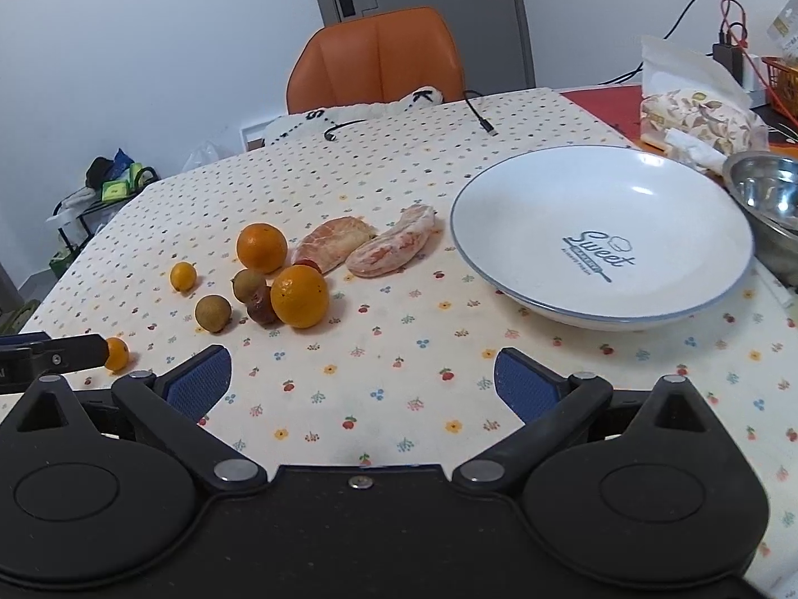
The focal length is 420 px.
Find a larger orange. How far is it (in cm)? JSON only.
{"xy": [262, 247], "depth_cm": 32.1}
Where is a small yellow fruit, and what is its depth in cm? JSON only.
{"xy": [118, 354], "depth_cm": 26.7}
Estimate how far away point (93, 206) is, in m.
1.785
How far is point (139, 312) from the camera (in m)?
0.335
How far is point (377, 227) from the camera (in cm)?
35.7
